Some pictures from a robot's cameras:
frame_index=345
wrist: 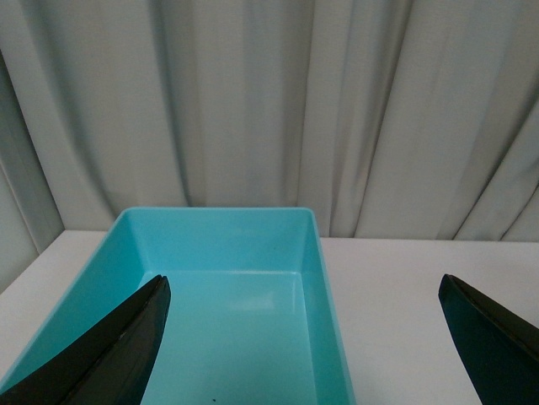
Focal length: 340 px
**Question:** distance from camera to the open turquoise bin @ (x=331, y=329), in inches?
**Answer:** Around 10.4 inches.

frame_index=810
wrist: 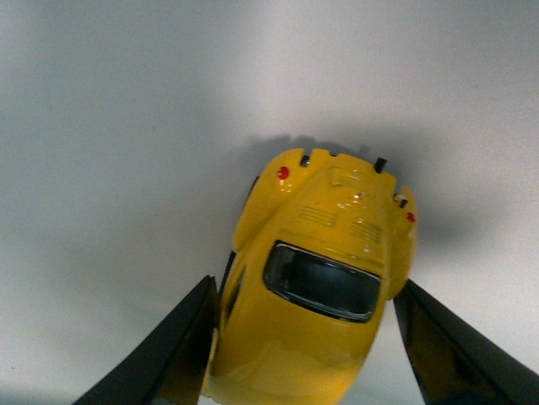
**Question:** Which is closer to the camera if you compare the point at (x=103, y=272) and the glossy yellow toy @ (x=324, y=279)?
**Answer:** The glossy yellow toy @ (x=324, y=279) is closest.

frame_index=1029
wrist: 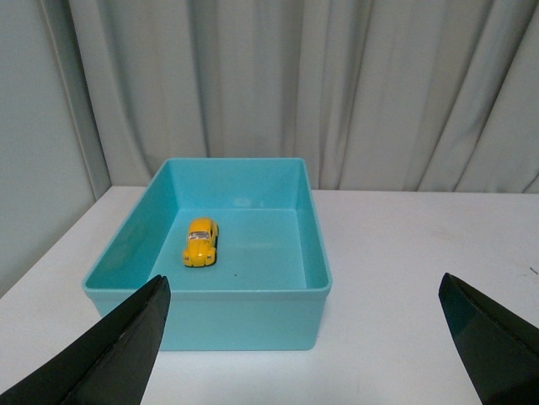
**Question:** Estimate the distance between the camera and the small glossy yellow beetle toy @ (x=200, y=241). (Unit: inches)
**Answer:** It's about 18.7 inches away.

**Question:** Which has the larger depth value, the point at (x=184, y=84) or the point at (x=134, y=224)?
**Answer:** My answer is the point at (x=184, y=84).

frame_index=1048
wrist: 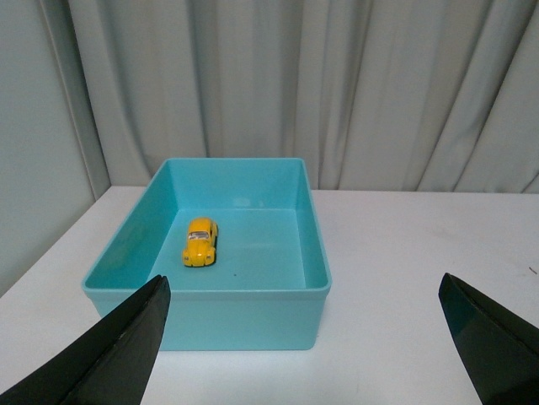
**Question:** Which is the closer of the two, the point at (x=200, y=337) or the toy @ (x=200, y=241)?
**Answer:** The point at (x=200, y=337) is closer.

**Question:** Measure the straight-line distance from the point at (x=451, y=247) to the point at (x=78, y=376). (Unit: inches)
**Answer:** Roughly 22.7 inches in a straight line.

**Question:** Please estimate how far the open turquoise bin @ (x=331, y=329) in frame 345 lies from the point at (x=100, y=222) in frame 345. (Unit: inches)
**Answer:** Estimated: 17.0 inches.

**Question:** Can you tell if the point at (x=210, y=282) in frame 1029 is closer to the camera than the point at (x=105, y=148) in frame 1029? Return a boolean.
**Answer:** True

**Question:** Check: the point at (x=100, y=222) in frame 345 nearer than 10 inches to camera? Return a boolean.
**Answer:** False

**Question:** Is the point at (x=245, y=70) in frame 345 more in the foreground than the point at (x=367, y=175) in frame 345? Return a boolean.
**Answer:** True

